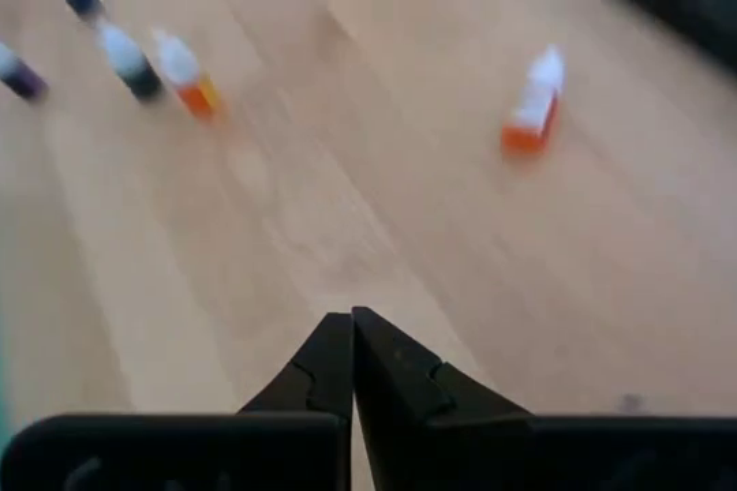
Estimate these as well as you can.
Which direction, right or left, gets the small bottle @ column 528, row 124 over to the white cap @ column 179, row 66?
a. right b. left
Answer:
b
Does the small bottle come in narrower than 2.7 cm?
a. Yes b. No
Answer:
a
